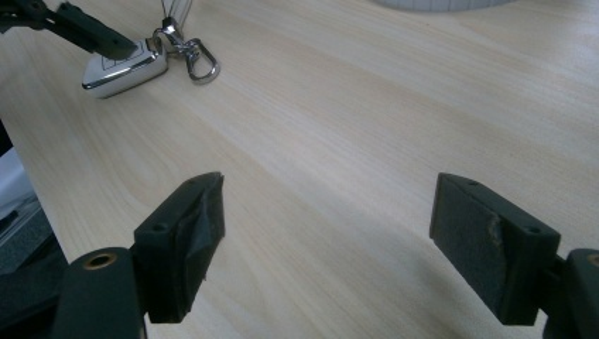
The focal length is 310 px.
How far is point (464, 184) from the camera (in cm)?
8.5
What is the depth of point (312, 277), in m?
0.134
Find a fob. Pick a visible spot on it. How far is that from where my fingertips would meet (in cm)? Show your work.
Where the fingertips would meet: pixel (323, 187), depth: about 11.2 cm
Fob: pixel (113, 75), depth: about 22.1 cm
Forward = object depth - fingertip depth = 22.1 - 11.2 = 10.9 cm
Right of the fingertips: about -14.3 cm
Down from the fingertips: about -7.4 cm
Total distance = sqrt(forward^2 + right^2 + down^2) = sqrt(10.9^2 + (-14.3)^2 + (-7.4)^2) = 19.4 cm
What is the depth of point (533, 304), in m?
0.067
